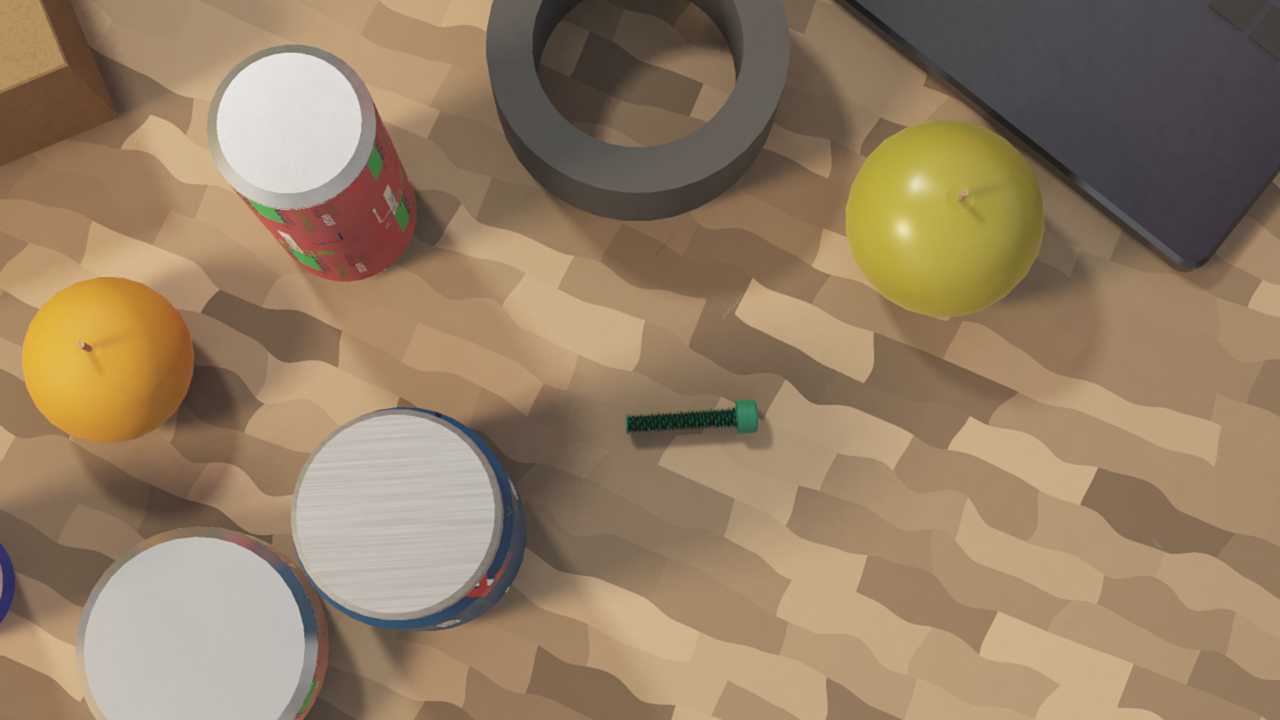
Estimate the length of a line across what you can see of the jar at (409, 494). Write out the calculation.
True span ≈ 7.1 cm
Endpoints: (409, 407), (409, 629)
Span in pixels = 629 - 407 = 222 px
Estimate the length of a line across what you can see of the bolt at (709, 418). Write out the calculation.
True span ≈ 4.8 cm
Endpoints: (626, 424), (757, 415)
Span in pixels = sqrt((757 - 626)^2 + (424 - 415)^2) = 131 px
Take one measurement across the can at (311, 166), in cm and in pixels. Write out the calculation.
True span ≈ 5.0 cm
Endpoints: (254, 212), (378, 113)
Span in pixels = sqrt((378 - 254)^2 + (212 - 113)^2) = 159 px
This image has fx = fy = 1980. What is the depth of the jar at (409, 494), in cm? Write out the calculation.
Distance = focal length * true span / span in pixels = 1980 * 7.1 / 222 = 63.3 cm
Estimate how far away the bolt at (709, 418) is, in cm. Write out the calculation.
Distance = focal length * true span / span in pixels = 1980 * 4.8 / 131 = 72.5 cm
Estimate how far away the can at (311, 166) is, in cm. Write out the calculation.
Distance = focal length * true span / span in pixels = 1980 * 5.0 / 159 = 62.3 cm
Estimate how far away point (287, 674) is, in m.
0.691
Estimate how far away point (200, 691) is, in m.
0.690
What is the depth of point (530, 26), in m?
0.711
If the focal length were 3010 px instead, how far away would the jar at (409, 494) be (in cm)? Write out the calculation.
Distance = focal length * true span / span in pixels = 3010 * 7.1 / 222 = 96.3 cm
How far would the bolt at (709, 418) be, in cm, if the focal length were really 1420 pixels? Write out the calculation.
Distance = focal length * true span / span in pixels = 1420 * 4.8 / 131 = 52.0 cm
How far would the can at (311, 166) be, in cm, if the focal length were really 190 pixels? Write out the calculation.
Distance = focal length * true span / span in pixels = 190 * 5.0 / 159 = 6.0 cm
